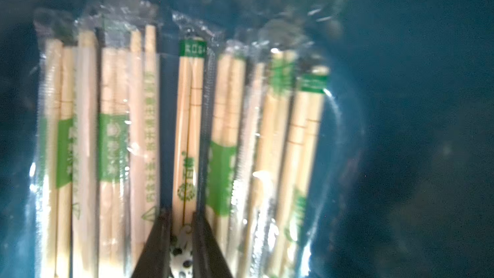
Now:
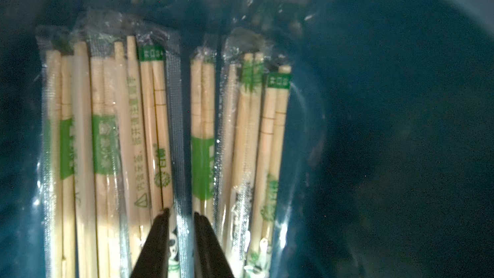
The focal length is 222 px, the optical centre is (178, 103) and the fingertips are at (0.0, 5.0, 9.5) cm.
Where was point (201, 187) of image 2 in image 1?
[216, 200]
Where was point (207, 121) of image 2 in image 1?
[231, 127]
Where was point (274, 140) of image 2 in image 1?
[303, 152]
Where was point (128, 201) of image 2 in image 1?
[134, 213]
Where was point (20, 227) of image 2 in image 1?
[8, 239]
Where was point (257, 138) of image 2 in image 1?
[283, 148]
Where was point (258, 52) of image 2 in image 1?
[290, 50]
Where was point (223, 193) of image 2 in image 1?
[243, 210]
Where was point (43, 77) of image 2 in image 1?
[41, 69]
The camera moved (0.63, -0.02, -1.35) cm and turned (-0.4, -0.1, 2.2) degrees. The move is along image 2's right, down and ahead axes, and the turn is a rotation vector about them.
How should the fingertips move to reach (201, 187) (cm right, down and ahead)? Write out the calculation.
Same point in image 1: (216, 200)
Lens distortion: small
Corrected for the turn = (216, 200) rotated by (0.4, 0.1, -2.2) degrees = (220, 197)
Disparity in x = 220 - 201 = 19 px
Pixels from centre = 220 - 178 = 42 px
Depth = (focal length × move right - pixels from centre × move ahead) / disparity = (222 × 0.63 - 42 × (-1.35)) / 19 = (139.86 - (-56.7)) / 19 = 196.56 / 19 = 10.3 cm
Right of the camera ≈ 1.1 cm
Down from the camera ≈ 3.7 cm
From the fingertips = (right, down, depth) - fingertips = (1.1, 3.7, 10.3) - (0.0, 5.0, 9.5) = (1.1, -1.3, 0.8) cm
Between the fingers? maybe
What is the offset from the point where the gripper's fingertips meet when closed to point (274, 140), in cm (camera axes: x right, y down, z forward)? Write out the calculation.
Same point in image 1: (303, 152)
Lens distortion: small
Corrected for the turn = (303, 152) rotated by (0.4, 0.1, -2.2) degrees = (305, 146)
Disparity in x = 305 - 274 = 31 px
Pixels from centre = 305 - 178 = 127 px
Depth = (focal length × move right - pixels from centre × move ahead) / disparity = (222 × 0.63 - 127 × (-1.35)) / 31 = (139.86 - (-171.45)) / 31 = 311.31 / 31 = 10.0 cm
Right of the camera = (x - centre x) × depth / focal length = (274 - 178) × 10.0 / 222 = 4.3 cm
Down from the camera = (y - centre y) × depth / focal length = (140 - 103) × 10.0 / 222 = 1.7 cm
From the fingertips = (right, down, depth) - fingertips = (4.3, 1.7, 10.0) - (0.0, 5.0, 9.5) = (4.3, -3.3, 0.5) cm
Between the fingers? no
